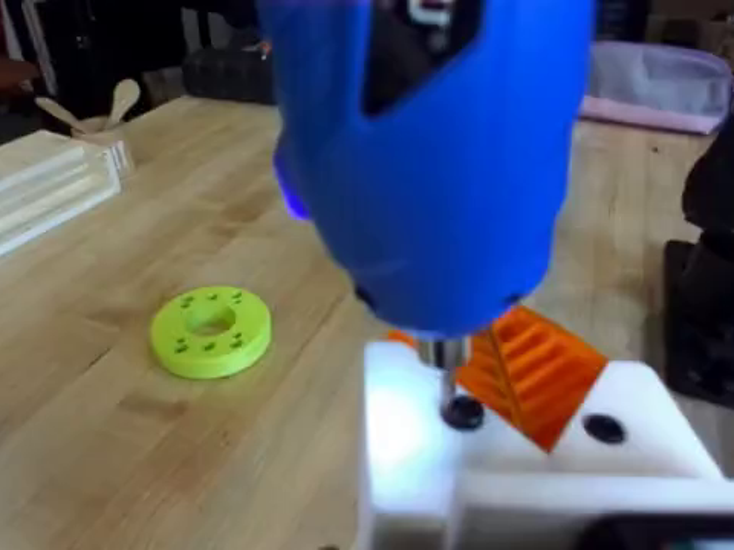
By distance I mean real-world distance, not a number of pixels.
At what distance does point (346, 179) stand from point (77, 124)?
25.24 inches

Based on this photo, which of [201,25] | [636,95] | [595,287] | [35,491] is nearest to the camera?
[35,491]

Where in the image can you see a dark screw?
(462, 413)

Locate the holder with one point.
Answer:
[525, 457]

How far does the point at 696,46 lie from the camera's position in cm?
162.8

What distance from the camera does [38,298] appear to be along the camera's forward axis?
1.487ft

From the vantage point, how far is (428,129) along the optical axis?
0.211ft

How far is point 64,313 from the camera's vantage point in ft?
1.443

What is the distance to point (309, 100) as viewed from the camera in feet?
0.223

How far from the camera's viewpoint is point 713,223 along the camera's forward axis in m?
0.381

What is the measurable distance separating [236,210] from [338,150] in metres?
0.536

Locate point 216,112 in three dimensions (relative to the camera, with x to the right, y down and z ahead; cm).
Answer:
(-22.3, -24.0, 81.3)

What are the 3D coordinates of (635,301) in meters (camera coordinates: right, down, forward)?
(0.223, 0.022, 0.478)

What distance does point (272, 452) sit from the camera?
0.340 metres

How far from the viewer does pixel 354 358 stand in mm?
409

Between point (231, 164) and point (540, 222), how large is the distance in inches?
25.25

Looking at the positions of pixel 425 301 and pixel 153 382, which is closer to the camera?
pixel 425 301

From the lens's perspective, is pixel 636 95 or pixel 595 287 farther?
pixel 636 95

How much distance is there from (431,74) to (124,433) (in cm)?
35.1
